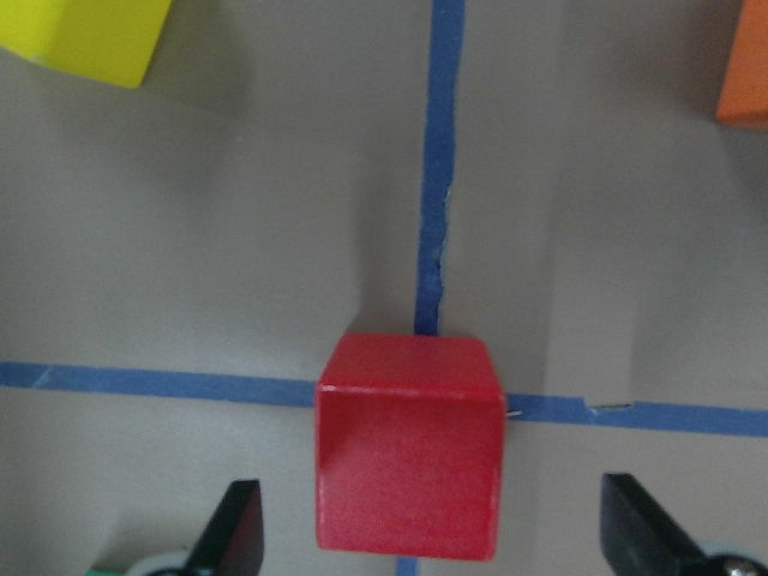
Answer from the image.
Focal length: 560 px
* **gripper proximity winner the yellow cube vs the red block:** red block
